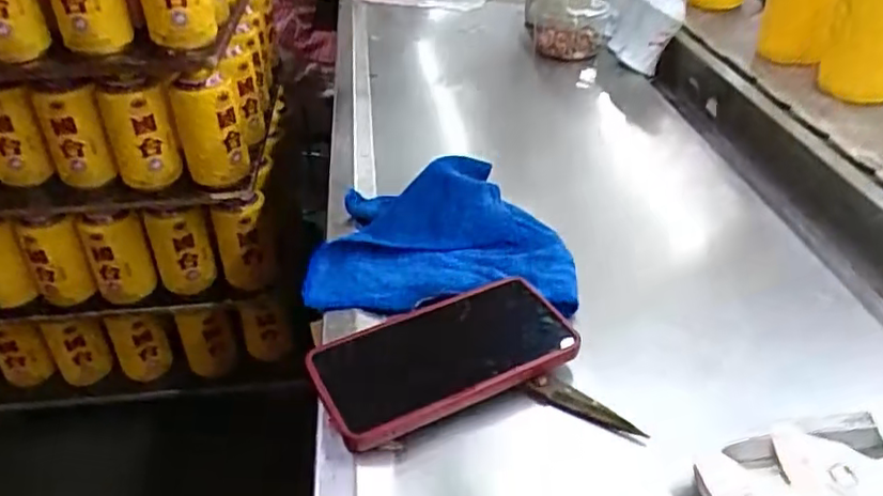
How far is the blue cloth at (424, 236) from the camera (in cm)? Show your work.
Edges: (306, 268), (577, 273)
Physical span ~ 22.0 cm
Span in the image = sqrt((577 - 306)**2 + (273 - 268)**2) = 271 px
Focal length ~ 680 px
Distance = focal length * physical span / span in the image = 680 * 22.0 / 271 = 55.2 cm
